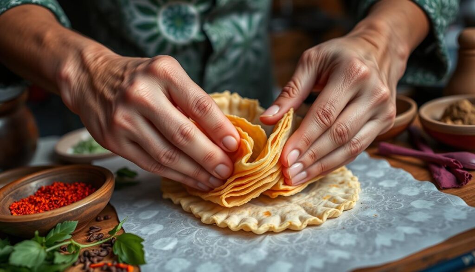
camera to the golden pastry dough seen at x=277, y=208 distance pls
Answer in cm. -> Looks like 55.0 centimetres.
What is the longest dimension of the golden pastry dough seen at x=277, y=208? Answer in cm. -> 18.1 centimetres.
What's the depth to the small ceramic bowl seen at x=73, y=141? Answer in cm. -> I'd estimate 77.9 centimetres.
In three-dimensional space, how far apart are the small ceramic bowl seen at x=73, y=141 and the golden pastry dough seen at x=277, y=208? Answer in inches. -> About 13.8 inches apart.
